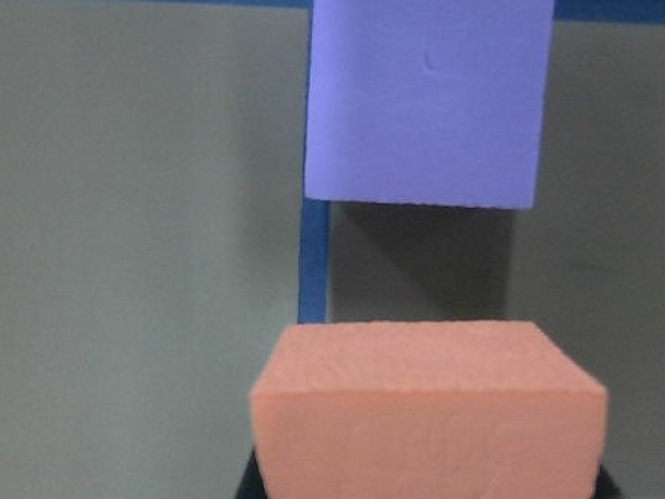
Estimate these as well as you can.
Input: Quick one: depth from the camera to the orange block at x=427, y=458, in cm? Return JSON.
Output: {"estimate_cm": 11.9}
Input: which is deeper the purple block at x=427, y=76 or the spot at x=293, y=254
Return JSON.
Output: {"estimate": "spot at x=293, y=254"}
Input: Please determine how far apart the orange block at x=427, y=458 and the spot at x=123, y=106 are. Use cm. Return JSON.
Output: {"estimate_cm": 16.7}
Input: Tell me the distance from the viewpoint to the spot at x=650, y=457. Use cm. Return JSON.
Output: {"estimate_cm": 23.2}
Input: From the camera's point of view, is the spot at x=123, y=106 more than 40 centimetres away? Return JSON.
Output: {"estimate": false}
